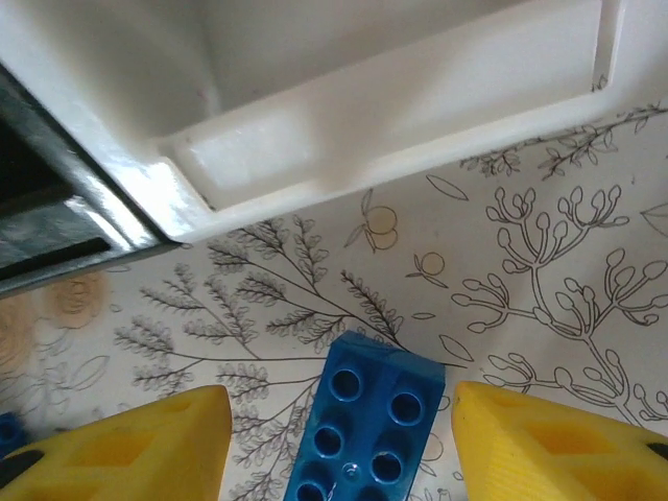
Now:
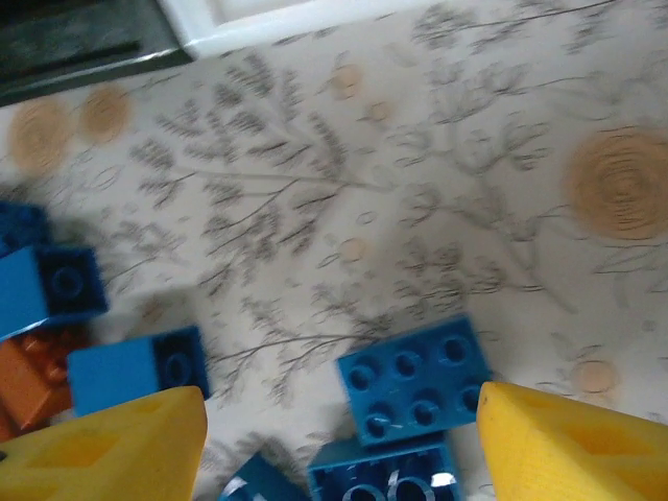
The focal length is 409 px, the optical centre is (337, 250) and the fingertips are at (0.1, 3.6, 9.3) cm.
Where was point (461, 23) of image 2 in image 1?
[521, 139]
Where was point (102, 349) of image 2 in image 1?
out of view
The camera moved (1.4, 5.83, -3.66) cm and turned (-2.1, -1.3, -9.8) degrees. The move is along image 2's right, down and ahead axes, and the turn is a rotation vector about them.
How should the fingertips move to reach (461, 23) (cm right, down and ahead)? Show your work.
Same point in image 1: (521, 139)
Lens distortion: small
Without the rotation = (521, 139) rotated by (2.1, 1.3, 9.8) degrees = (552, 156)
Shift in y = 156 − 23 = 133 px
Pixels from centre = 156 − 250 = -94 px
Depth = (focal length × move down − pixels from centre × move ahead) ÷ shift = (409 × 5.83 − (-94) × (-3.66)) ÷ 133 = (2384.47 − 344.04) ÷ 133 = 2040.43 ÷ 133 = 15.3 cm
Right of the camera = (x − centre x) × depth ÷ focal length = (461 − 337) × 15.3 ÷ 409 = 4.6 cm
Down from the camera = (y − centre y) × depth ÷ focal length = (23 − 250) × 15.3 ÷ 409 = -8.5 cm
From the fingertips = (right, down, depth) − fingertips = (4.6, -8.5, 15.3) − (0.1, 3.6, 9.3) = (4.5, -12.1, 6.0) cm
Would closing now pinch that exact spot? no
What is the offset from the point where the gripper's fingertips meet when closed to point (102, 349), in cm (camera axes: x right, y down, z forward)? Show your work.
Same point in image 1: out of view, so can't triangulate
Depth ≈ 15.1 cm
Right of the camera = (x − centre x) × depth ÷ focal length = (102 − 337) × 15.1 ÷ 409 = -8.7 cm
Down from the camera = (y − centre y) × depth ÷ focal length = (349 − 250) × 15.1 ÷ 409 = 3.7 cm
From the fingertips = (right, down, depth) − fingertips = (-8.7, 3.7, 15.1) − (0.1, 3.6, 9.3) = (-8.8, 0.1, 5.8) cm
Would closing now pinch that exact spot? no
